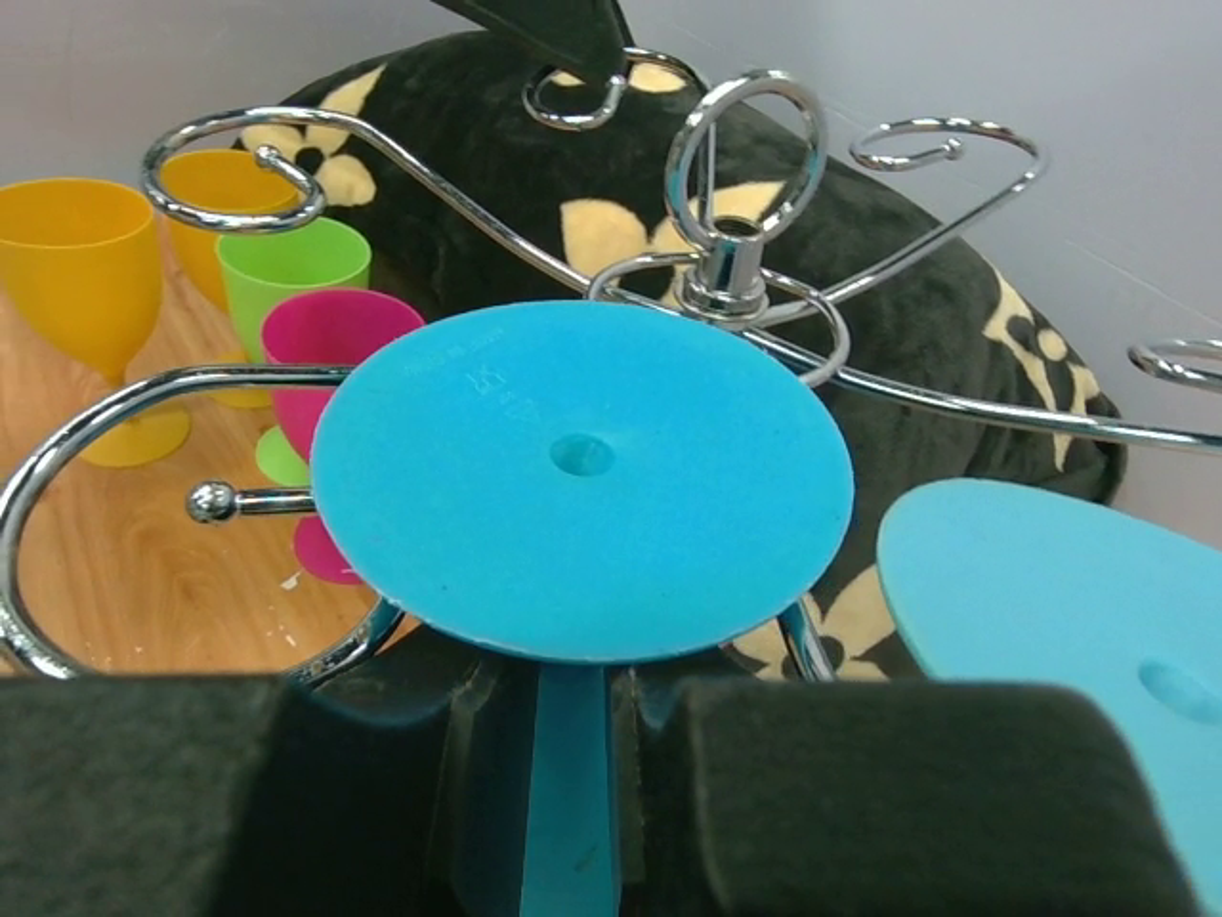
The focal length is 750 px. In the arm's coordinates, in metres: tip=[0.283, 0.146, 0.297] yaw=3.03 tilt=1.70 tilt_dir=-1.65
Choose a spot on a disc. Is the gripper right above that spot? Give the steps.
Disc: at (575, 482)
Going straight down, the gripper lands at: (573, 551)
Offset right in the image ≈ -0.007 m
Offset up in the image ≈ -0.024 m (measured parallel to the ground, though from here the point appears above the landing spot)
Image right, in the arm's axes = (cos(yaw), sin(yaw)) = (cos(3.03), sin(3.03)) = (-0.994, 0.111)
Image up, in the arm's axes = (-sin(yaw), cos(yaw)) = (-0.111, -0.994)
Move = offset right × image right + offset up × image up = -0.007 × (-0.994, 0.111) + (-0.024) × (-0.111, -0.994) = (0.010, 0.023) m
Target = tip + move = (0.283, 0.146) + (0.010, 0.023) = (0.293, 0.169) m
Length of the move = √(0.010² + 0.023²) = 0.025 m
Lined up (within 0.02 m)? 0.025 ≥ 0.02, so no
